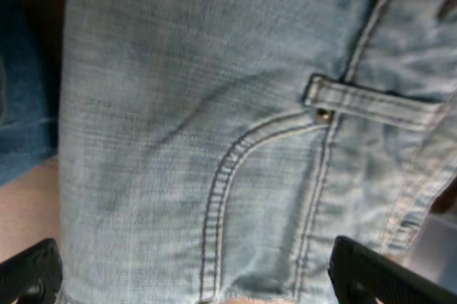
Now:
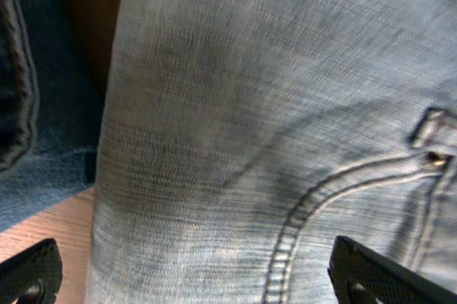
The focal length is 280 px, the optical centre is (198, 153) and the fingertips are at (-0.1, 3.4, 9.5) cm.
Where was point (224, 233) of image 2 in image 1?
[167, 180]
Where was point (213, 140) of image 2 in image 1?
[150, 106]
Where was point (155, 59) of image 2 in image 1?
[97, 42]
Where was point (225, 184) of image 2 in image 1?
[164, 141]
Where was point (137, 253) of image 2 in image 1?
[97, 200]
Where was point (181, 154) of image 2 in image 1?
[125, 118]
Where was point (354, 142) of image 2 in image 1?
[262, 103]
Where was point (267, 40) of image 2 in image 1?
[185, 25]
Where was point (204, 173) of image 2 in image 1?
[146, 132]
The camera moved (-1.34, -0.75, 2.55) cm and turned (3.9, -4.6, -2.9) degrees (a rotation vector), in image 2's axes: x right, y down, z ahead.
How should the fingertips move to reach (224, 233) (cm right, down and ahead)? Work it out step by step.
Same point in image 1: (167, 180)
Lens distortion: small
With the camera's turn undone = (167, 180) rotated by (-3.9, 4.6, 2.9) degrees = (188, 198)
Parallax in x = 188 − 224 = -36 px
Pixels from centre = 188 − 198 = -10 px
Depth = (focal length × move right − pixels from centre × move ahead) / parallax = (280 × (-1.34) − (-10) × 2.55) / (-36) = (-375.2 − (-25.5)) / (-36) = -349.7 / (-36) = 9.7 cm
Right of the camera = (x − centre x) × depth / focal length = (224 − 198) × 9.7 / 280 = 0.9 cm
Down from the camera = (y − centre y) × depth / focal length = (233 − 153) × 9.7 / 280 = 2.8 cm
Offset = (right, down, depth) − fingertips = (0.9, 2.8, 9.7) − (-0.1, 3.4, 9.5) = (1.0, -0.6, 0.2) cm
Between the fingers? yes
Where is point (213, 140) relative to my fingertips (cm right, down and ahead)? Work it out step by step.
Same point in image 1: (150, 106)
Lens distortion: small
With the camera's turn undone = (150, 106) rotated by (-3.9, 4.6, 2.9) degrees = (175, 124)
Parallax in x = 175 − 213 = -38 px
Pixels from centre = 175 − 198 = -23 px
Depth = (focal length × move right − pixels from centre × move ahead) / parallax = (280 × (-1.34) − (-23) × 2.55) / (-38) = (-375.2 − (-58.65)) / (-38) = -316.55 / (-38) = 8.3 cm
Right of the camera = (x − centre x) × depth / focal length = (213 − 198) × 8.3 / 280 = 0.4 cm
Down from the camera = (y − centre y) × depth / focal length = (140 − 153) × 8.3 / 280 = -0.4 cm
Offset = (right, down, depth) − fingertips = (0.4, -0.4, 8.3) − (-0.1, 3.4, 9.5) = (0.5, -3.8, -1.2) cm
Between the fingers? no
